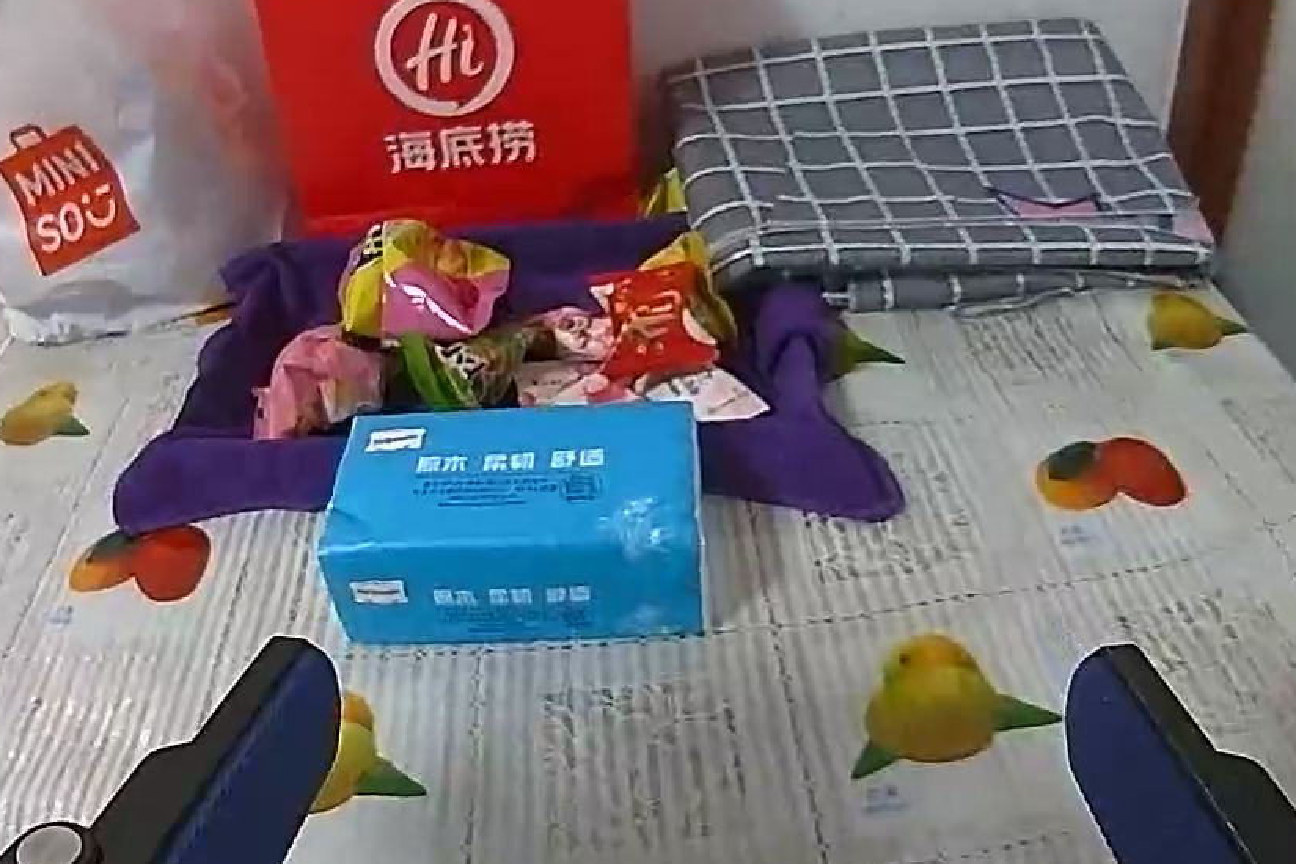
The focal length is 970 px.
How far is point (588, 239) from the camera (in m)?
0.601
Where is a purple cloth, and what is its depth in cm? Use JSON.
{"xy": [794, 453], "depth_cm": 44.0}
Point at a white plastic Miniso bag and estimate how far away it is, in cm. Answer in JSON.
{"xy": [87, 106], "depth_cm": 47.8}
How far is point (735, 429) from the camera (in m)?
0.441
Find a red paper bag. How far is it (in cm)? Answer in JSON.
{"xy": [445, 13], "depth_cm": 52.3}
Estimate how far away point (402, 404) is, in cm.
50.1
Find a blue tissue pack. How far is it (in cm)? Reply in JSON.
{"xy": [497, 523], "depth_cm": 36.4}
